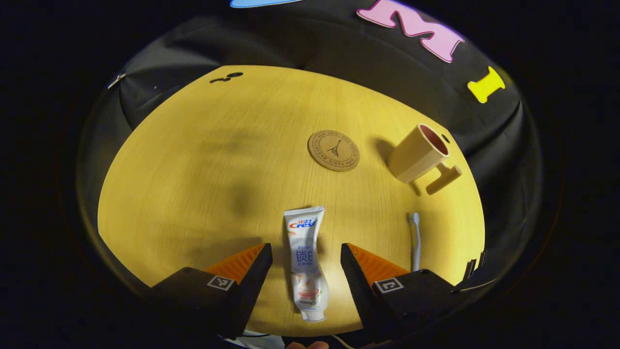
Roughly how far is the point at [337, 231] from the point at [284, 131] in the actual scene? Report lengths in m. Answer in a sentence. The Euclidean distance from the point at [337, 231] to the point at [284, 131] measures 0.194m.
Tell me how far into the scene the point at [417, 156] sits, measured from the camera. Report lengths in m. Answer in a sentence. The camera depth at the point at [417, 156] is 0.202m.
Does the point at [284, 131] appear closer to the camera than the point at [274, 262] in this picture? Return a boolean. false
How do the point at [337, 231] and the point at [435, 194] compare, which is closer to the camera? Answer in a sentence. Looking at the point at [337, 231] and the point at [435, 194], what sits nearer the lens is the point at [337, 231].
